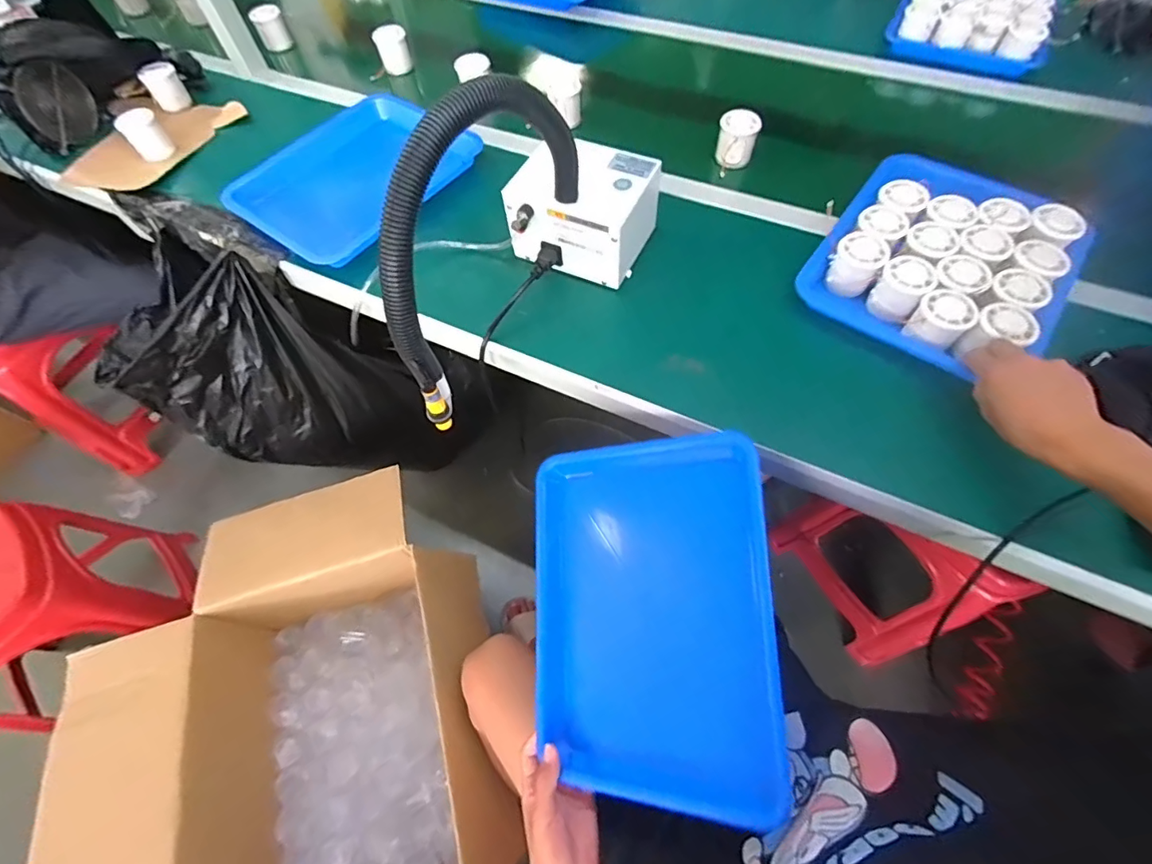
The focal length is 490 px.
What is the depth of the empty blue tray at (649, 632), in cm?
55.1
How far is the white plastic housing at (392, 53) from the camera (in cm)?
92.6
